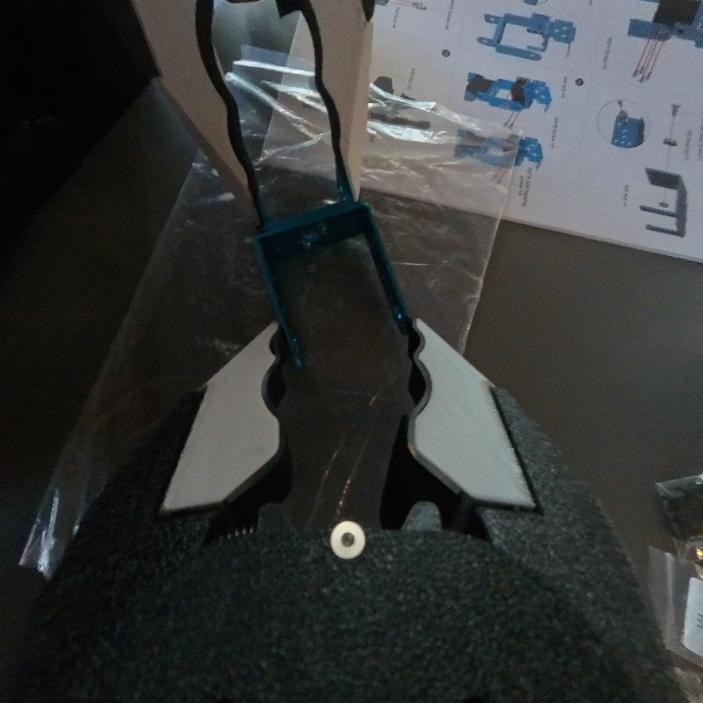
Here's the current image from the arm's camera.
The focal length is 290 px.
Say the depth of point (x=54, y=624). 4.5 centimetres
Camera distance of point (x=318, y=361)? 15.7 centimetres
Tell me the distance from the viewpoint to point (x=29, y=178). 15.8 centimetres
